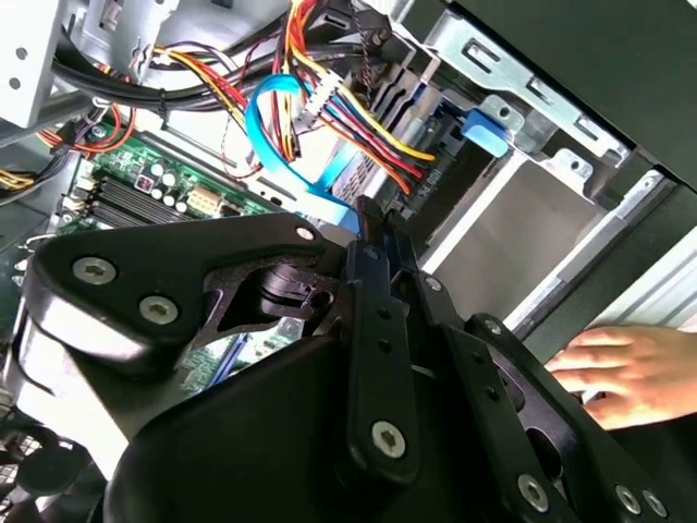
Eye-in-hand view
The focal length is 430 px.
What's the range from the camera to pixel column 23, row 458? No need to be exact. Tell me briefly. Pixel column 23, row 458 appears at a camera distance of 13 inches.
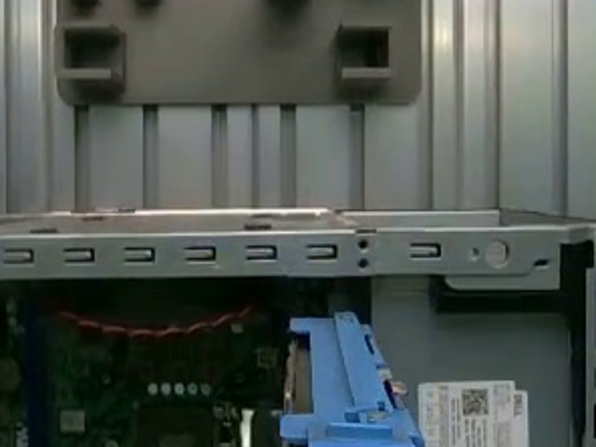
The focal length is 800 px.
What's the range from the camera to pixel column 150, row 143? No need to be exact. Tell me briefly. Pixel column 150, row 143 appears at a camera distance of 18 inches.
